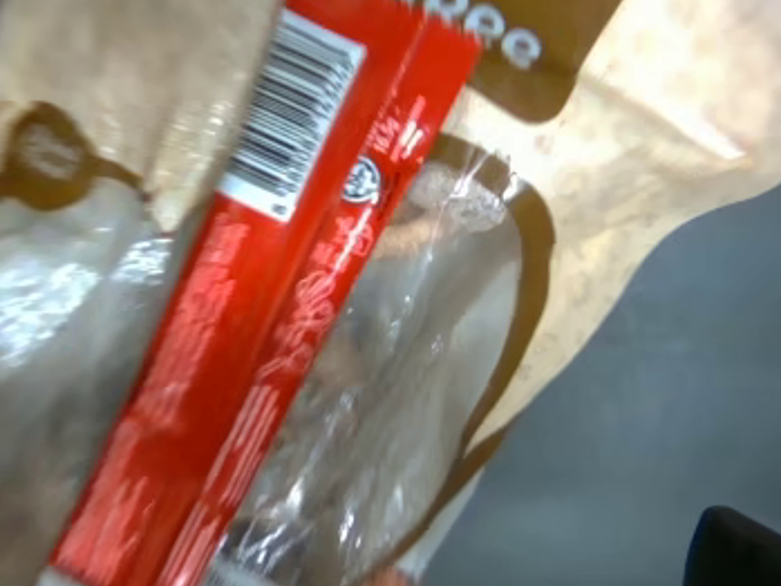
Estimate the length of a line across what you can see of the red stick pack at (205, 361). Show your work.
Real size ≈ 12.1 cm
Opposite edges: (87, 585), (395, 3)
Size in pixels = √((395 - 87)² + (585 - 3)²) = 658 px
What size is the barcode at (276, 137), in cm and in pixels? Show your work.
Real size ≈ 3.3 cm
Opposite edges: (245, 205), (325, 30)
Size in pixels = √((325 - 245)² + (205 - 30)²) = 192 px
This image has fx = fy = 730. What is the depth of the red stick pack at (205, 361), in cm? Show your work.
Depth = focal length × real size / size in pixels = 730 × 12.1 / 658 = 13.4 cm
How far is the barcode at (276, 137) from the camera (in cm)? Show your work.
Depth = focal length × real size / size in pixels = 730 × 3.3 / 192 = 12.5 cm
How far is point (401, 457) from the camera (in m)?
0.15
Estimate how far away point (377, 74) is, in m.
0.12
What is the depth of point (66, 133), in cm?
15.0
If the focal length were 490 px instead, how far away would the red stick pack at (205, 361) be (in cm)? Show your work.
Depth = focal length × real size / size in pixels = 490 × 12.1 / 658 = 9.0 cm
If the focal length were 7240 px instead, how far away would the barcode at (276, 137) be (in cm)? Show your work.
Depth = focal length × real size / size in pixels = 7240 × 3.3 / 192 = 124.4 cm
